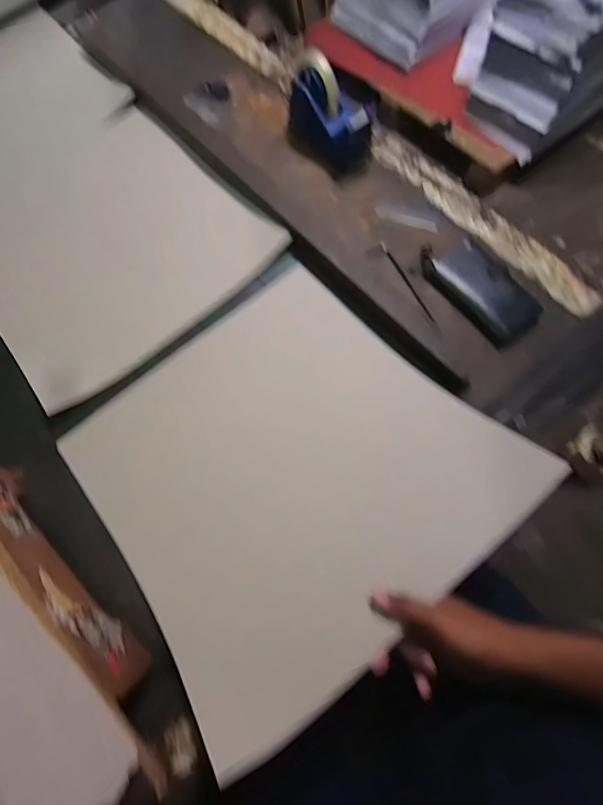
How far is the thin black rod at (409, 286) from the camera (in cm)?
60.1
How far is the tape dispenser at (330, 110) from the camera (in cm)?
65.5
